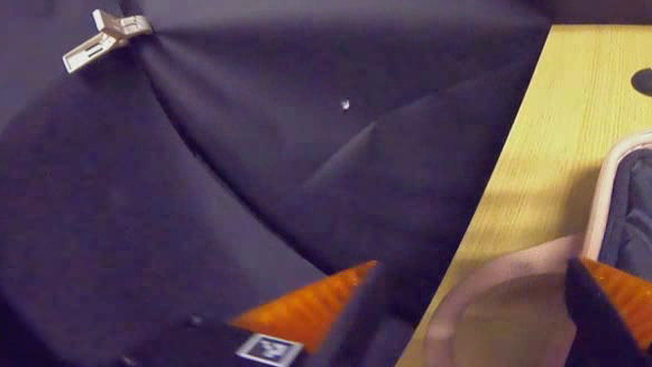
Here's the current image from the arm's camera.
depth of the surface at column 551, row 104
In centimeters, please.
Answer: 29.2
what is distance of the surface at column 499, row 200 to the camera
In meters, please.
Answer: 0.265
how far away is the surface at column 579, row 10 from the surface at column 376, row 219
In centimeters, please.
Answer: 41.1
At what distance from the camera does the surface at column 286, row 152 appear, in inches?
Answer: 17.6
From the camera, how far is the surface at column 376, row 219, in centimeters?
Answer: 49.3
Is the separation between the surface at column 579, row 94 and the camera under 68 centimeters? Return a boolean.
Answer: True
